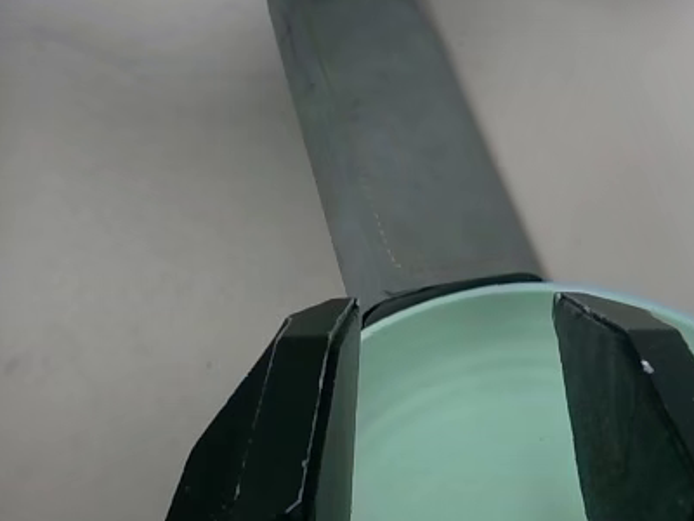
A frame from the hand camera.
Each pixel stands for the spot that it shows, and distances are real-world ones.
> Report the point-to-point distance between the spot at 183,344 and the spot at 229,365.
~1.4 centimeters
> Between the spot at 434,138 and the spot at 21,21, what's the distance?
~15.7 centimeters
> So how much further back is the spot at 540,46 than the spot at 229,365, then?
~6.8 centimeters
